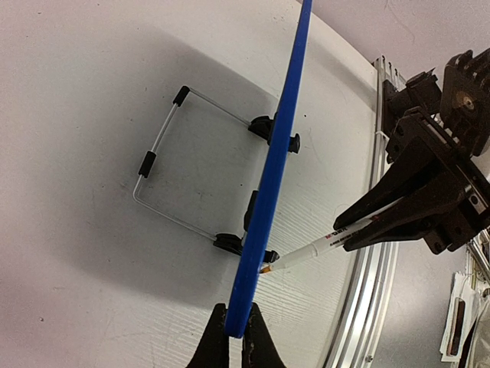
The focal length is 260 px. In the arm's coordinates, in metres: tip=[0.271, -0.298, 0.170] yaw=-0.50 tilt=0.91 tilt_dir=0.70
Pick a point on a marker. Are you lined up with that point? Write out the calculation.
Marker: at (335, 239)
Going straight down, the gripper lands at: (168, 290)
Offset right in the image ≈ 0.069 m
Offset up in the image ≈ 0.033 m
Image right, in the arm's axes = (cos(yaw), sin(yaw)) = (cos(-0.50), sin(-0.50)) = (0.878, -0.479)
Image up, in the arm's axes = (-sin(yaw), cos(yaw)) = (0.479, 0.878)
Move = offset right × image right + offset up × image up = 0.069 × (0.878, -0.479) + 0.033 × (0.479, 0.878) = (0.076, -0.004) m
Target = tip + move = (0.271, -0.298) + (0.076, -0.004) = (0.347, -0.302) m
Length of the move = √(0.076² + (-0.004)²) = 0.076 m
Lined up (within 0.02 m)? 0.076 ≥ 0.02, so no
